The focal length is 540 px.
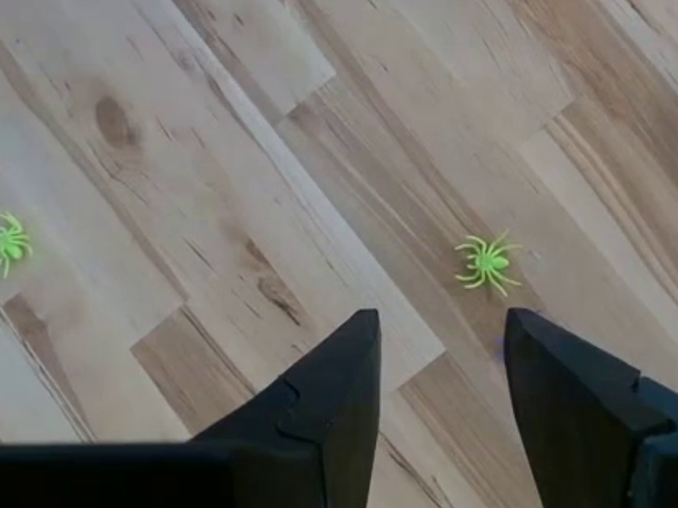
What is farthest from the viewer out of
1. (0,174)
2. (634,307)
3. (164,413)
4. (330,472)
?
(0,174)

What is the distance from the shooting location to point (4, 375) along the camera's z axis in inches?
12.31

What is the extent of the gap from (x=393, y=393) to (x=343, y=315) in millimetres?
46

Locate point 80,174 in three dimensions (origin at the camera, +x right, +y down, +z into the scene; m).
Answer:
(-0.139, -0.044, 0.305)

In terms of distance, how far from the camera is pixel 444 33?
0.264m

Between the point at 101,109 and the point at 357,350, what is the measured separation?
0.889 feet

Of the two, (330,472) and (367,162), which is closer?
(330,472)

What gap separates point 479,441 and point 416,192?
0.127 metres

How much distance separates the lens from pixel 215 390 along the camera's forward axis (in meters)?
0.288

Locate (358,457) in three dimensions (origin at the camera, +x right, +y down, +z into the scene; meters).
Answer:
(0.003, 0.031, 0.081)

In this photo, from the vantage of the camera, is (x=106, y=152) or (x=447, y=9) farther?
(x=106, y=152)

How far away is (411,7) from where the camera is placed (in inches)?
10.54

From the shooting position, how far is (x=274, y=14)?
283 mm

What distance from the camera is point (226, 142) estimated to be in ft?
0.944

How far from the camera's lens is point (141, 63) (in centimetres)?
29.8

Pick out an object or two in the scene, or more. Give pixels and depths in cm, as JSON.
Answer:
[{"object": "yellow-green spider", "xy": [489, 261], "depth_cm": 25.8}]

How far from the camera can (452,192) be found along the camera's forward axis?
0.863 ft

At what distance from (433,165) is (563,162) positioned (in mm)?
64
